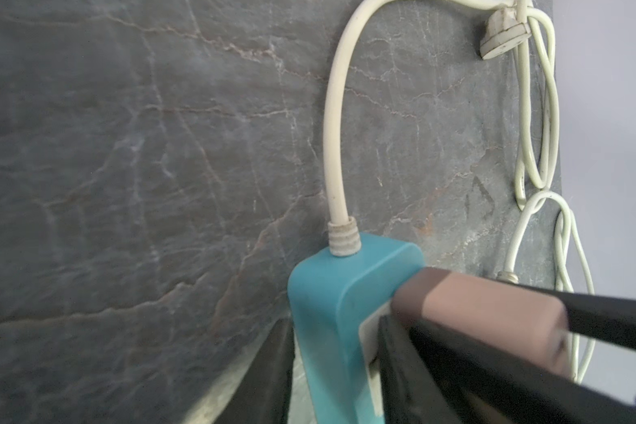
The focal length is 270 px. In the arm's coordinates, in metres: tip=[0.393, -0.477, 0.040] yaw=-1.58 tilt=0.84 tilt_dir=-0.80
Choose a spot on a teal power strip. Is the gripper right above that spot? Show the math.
Teal power strip: at (336, 309)
Going straight down, the gripper lands at: (328, 336)
Error right in the picture ≈ -0.004 m
Error up in the picture ≈ 0.011 m
Picture right, in the arm's axes = (cos(yaw), sin(yaw)) = (cos(-1.58), sin(-1.58)) = (-0.009, -1.000)
Picture up, in the arm's axes = (-sin(yaw), cos(yaw)) = (1.000, -0.009)
Move = error right * picture right + error up * picture up = -0.004 * (-0.009, -1.000) + 0.011 * (1.000, -0.009) = (0.011, 0.004) m
Goal = tip + move = (0.393, -0.477) + (0.011, 0.004) = (0.404, -0.473) m
Distance to move = sqrt(0.011^2 + 0.004^2) = 0.012 m
Lined up (within 0.02 m)? 0.012 < 0.02, so yes
